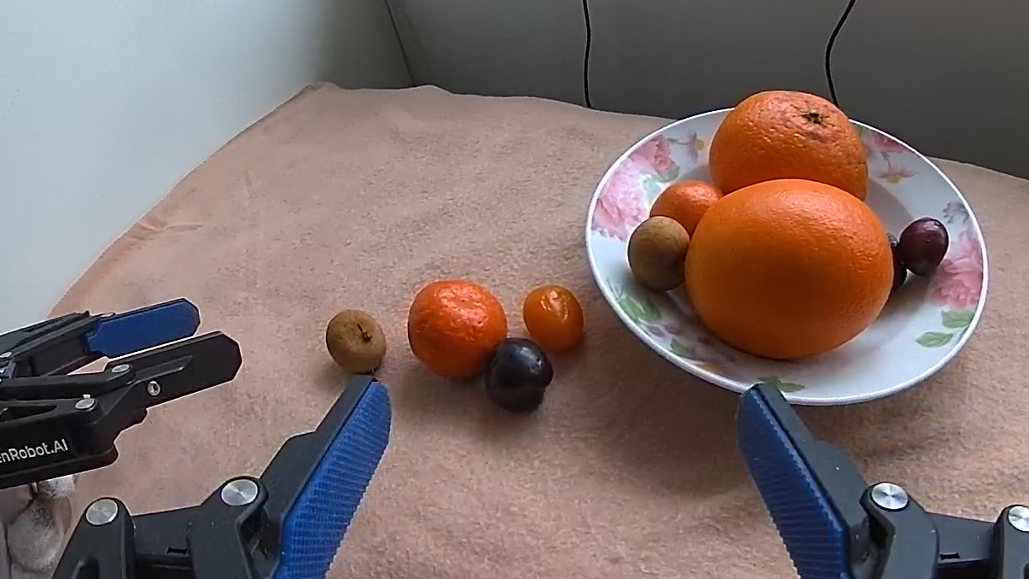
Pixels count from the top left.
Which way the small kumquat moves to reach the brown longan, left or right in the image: left.
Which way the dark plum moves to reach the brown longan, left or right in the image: left.
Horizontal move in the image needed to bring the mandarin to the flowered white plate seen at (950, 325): right.
